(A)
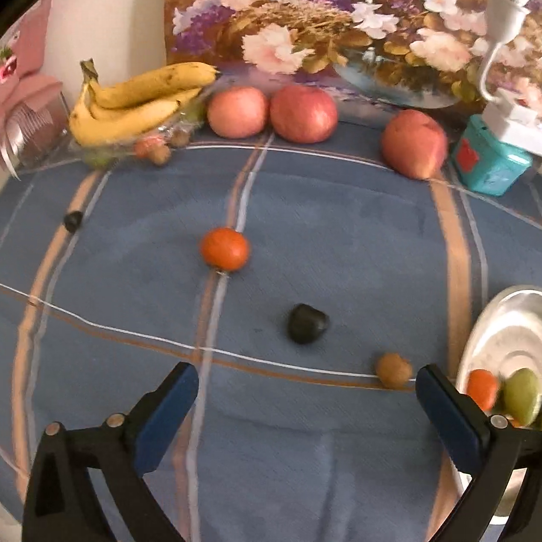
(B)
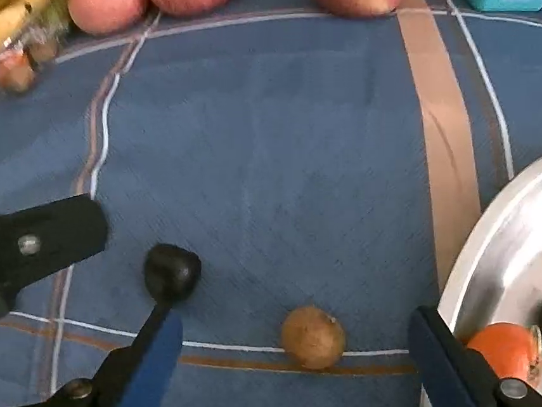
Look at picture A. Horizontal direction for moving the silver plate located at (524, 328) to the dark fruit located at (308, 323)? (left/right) Left
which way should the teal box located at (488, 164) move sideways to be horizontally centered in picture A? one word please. Left
